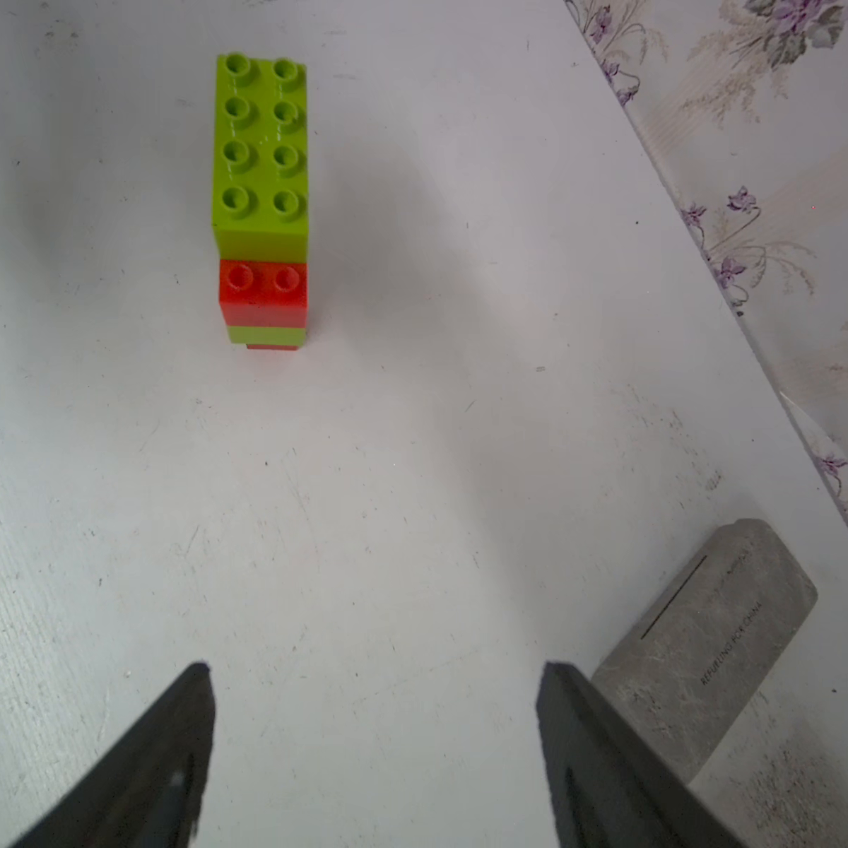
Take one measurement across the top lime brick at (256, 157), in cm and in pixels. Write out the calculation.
Physical size ≈ 3.4 cm
Edges: (214, 156), (306, 159)
Size in the image = √((306 − 214)² + (159 − 156)²) = 92 px
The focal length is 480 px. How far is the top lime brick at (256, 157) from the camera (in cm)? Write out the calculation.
Depth = focal length × physical size / size in the image = 480 × 3.4 / 92 = 17.7 cm
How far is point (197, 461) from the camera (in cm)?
28.8
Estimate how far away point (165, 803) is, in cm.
7.9
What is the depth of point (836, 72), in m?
0.321
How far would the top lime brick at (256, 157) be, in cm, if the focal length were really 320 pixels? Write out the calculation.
Depth = focal length × physical size / size in the image = 320 × 3.4 / 92 = 11.8 cm
